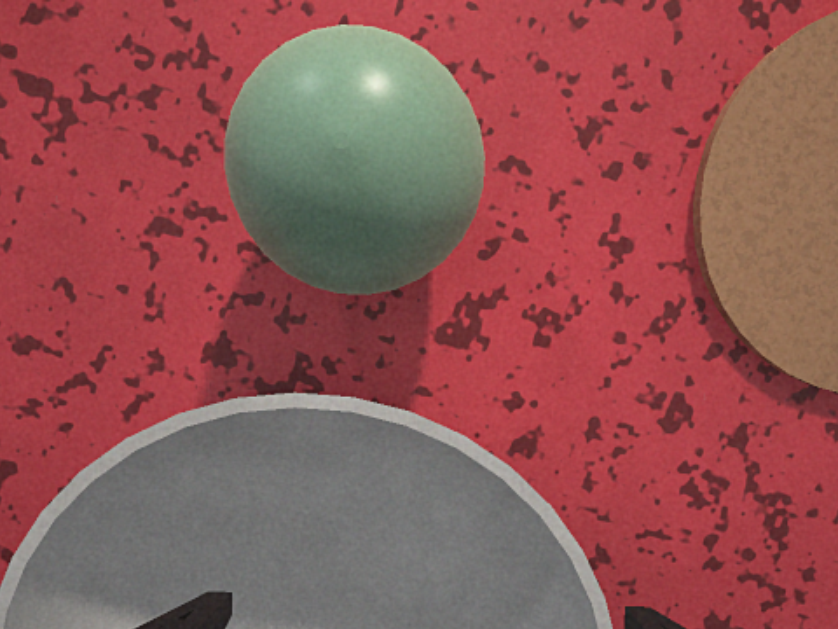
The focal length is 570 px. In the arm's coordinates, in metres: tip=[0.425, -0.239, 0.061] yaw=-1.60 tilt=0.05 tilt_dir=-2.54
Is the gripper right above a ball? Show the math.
Ball: pixel (355, 159)
Going straight down, the gripper lands at: (425, 489)
Offset right in the picture ~ -0.014 m
Offset up in the picture ~ 0.074 m
Picture right, in the arm's axes = (cos(yaw), sin(yaw)) = (cos(-1.60), sin(-1.60)) = (-0.029, -1.000)
Picture up, in the arm's axes = (-sin(yaw), cos(yaw)) = (1.000, -0.029)
Move = offset right * picture right + offset up * picture up = -0.014 * (-0.029, -1.000) + 0.074 * (1.000, -0.029) = (0.074, 0.012) m
New position = tip + move = (0.425, -0.239) + (0.074, 0.012) = (0.499, -0.227) m
Length of the move = sqrt(0.074**2 + 0.012**2) = 0.075 m
Lined up (within 0.02 m)? 0.075 >= 0.02, so no
